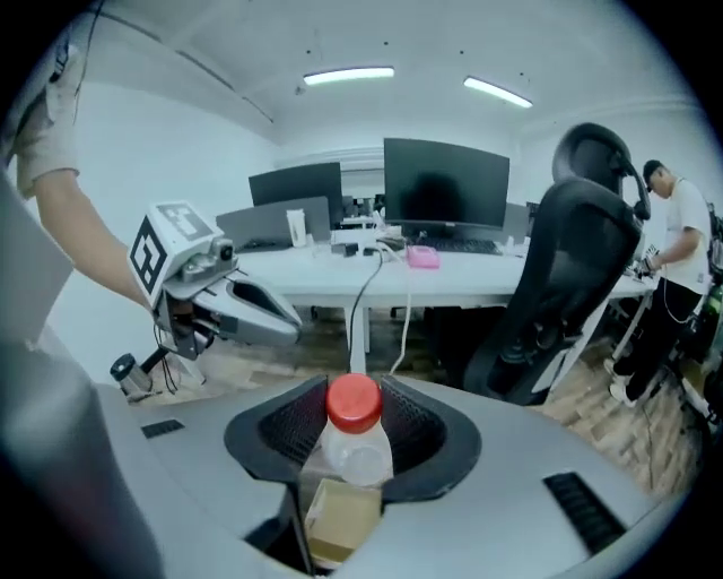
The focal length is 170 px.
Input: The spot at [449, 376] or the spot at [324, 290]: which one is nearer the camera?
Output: The spot at [324, 290].
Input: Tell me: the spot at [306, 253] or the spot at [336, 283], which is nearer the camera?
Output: The spot at [336, 283].
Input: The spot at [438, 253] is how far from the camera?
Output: Approx. 636 millimeters.
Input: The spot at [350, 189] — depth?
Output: Approx. 2992 millimeters.
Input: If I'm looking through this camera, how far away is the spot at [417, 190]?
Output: Approx. 661 millimeters.
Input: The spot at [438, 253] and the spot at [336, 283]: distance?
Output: Approx. 451 millimeters.
